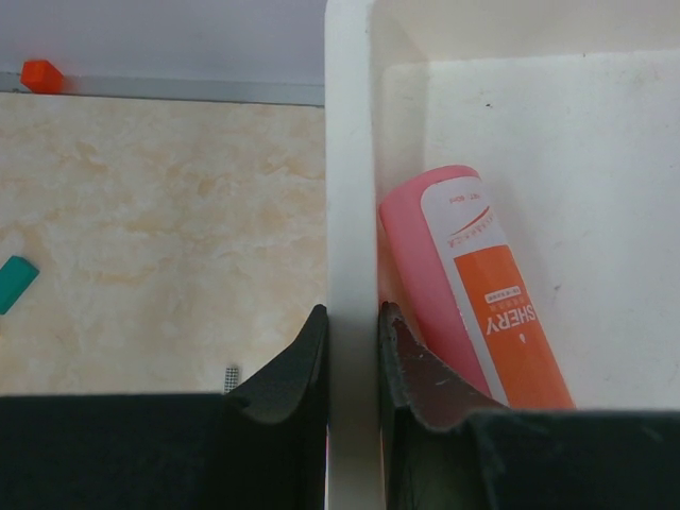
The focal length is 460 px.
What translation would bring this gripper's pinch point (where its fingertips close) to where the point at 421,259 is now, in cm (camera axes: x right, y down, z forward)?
(2.1, -1.8, 0.1)

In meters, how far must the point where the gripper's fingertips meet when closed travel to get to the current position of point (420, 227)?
0.035

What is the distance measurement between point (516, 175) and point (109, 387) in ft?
1.259

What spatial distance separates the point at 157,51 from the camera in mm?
453

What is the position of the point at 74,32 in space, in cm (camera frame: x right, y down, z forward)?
(-25.0, -21.1, 44.0)

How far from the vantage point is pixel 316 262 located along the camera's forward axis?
410 millimetres

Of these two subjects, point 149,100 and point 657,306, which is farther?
point 149,100

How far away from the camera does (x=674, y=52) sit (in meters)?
0.179

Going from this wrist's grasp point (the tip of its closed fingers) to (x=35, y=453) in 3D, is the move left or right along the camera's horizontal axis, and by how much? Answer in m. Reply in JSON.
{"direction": "left", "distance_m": 0.027}

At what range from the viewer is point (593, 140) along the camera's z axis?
0.573ft

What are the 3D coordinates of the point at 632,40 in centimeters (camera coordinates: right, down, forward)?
(11.7, -8.5, 17.7)

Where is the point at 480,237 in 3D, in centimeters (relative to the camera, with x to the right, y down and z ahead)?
(4.7, -0.6, 15.0)

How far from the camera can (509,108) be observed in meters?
0.182

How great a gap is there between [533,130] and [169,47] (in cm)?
39.0

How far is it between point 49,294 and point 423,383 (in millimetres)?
452

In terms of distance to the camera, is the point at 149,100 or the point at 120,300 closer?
the point at 120,300

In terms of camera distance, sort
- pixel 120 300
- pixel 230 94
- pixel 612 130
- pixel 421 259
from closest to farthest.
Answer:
pixel 421 259 < pixel 612 130 < pixel 120 300 < pixel 230 94

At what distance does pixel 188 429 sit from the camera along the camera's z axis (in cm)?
3.3

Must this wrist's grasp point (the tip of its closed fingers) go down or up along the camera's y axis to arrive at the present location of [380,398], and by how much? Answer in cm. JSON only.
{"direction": "down", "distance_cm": 1.8}

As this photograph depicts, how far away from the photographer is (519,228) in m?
0.169

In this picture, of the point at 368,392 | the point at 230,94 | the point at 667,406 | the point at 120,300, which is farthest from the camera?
the point at 230,94

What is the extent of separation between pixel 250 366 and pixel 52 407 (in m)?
0.375

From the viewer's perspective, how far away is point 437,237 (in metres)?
0.150

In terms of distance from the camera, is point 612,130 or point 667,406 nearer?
point 667,406

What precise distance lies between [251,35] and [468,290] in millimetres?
362

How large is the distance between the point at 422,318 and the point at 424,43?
0.109 meters

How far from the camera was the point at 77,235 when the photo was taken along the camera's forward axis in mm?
445
